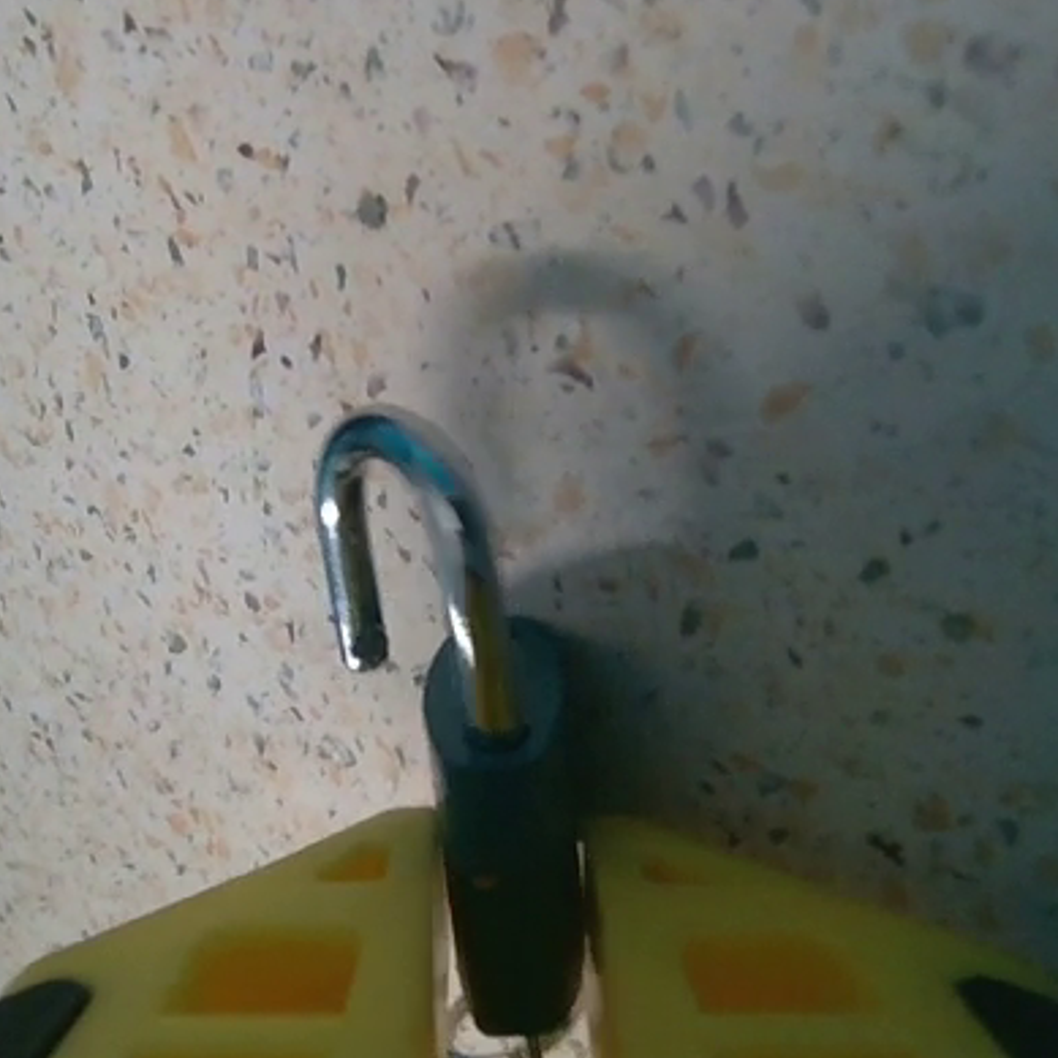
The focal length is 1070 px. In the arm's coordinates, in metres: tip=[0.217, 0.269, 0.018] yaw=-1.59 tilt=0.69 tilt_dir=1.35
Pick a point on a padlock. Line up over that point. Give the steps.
Padlock: at (504, 830)
Where the gripper would land: (517, 868)
Gap right in the image ~ 0.004 m
Gap up in the image ~ 0.009 m
Image right, in the arm's axes = (cos(yaw), sin(yaw)) = (cos(-1.59), sin(-1.59)) = (-0.019, -1.000)
Image up, in the arm's axes = (-sin(yaw), cos(yaw)) = (1.000, -0.019)
Move = gap right * image right + gap up * image up = 0.004 * (-0.019, -1.000) + 0.009 * (1.000, -0.019) = (0.009, -0.004) m
New position = tip + move = (0.217, 0.269) + (0.009, -0.004) = (0.226, 0.265) m
Length of the move = sqrt(0.009**2 + (-0.004)**2) = 0.010 m
Lined up to begin with (within 0.02 m)? 0.010 < 0.02, so yes
